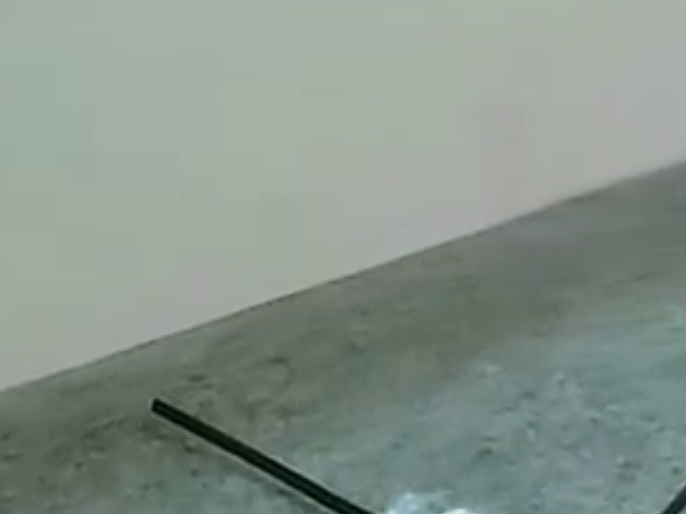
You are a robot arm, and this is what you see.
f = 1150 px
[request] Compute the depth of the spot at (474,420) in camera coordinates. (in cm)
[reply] about 42 cm
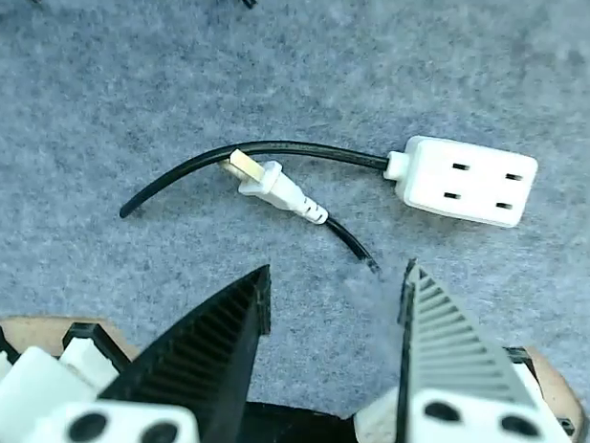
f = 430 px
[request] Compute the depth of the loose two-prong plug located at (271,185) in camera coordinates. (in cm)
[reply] about 19 cm
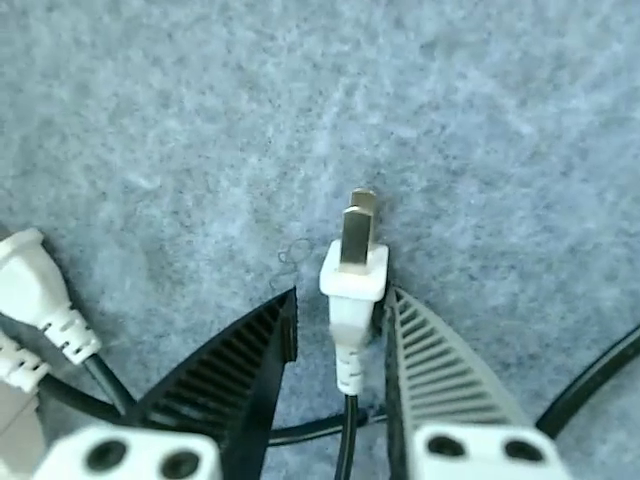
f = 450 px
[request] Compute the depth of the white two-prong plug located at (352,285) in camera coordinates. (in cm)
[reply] about 13 cm
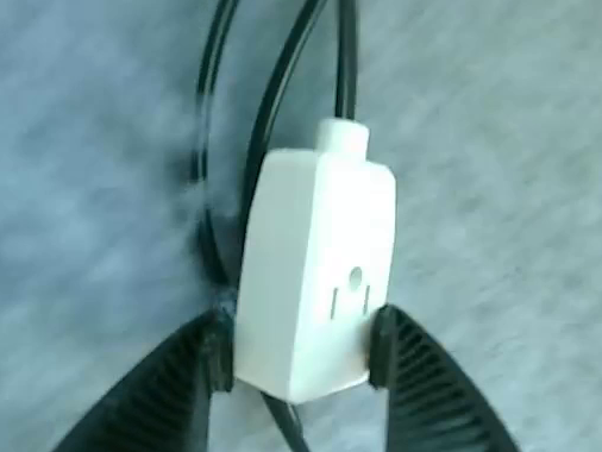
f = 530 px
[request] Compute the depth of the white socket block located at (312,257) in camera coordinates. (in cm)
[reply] about 11 cm
